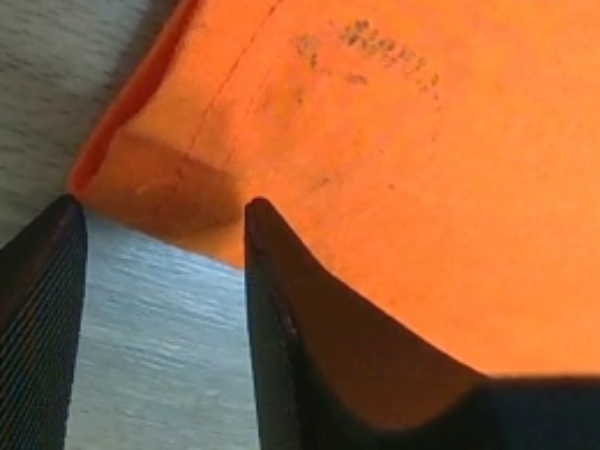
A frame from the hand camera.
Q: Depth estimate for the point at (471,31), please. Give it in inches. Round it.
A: about 6 inches
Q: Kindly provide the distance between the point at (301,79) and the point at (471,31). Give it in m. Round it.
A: about 0.03 meters
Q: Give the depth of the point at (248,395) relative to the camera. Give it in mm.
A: about 180 millimeters
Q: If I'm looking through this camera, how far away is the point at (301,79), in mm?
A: about 150 millimeters
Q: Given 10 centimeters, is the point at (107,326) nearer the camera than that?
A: no
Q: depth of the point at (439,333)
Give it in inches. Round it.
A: about 7 inches
